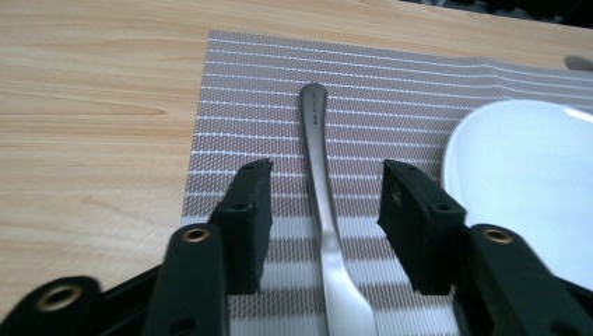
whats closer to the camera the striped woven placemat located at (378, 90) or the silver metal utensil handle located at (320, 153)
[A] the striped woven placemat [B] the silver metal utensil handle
[B]
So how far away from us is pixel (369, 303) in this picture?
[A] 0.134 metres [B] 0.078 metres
[A]
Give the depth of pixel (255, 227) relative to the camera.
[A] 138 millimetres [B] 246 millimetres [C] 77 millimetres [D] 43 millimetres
[C]
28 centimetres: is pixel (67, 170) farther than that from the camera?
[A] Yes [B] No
[B]
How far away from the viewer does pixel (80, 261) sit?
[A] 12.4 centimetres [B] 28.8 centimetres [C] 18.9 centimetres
[A]
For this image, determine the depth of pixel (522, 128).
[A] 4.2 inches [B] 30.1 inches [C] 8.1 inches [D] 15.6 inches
[C]
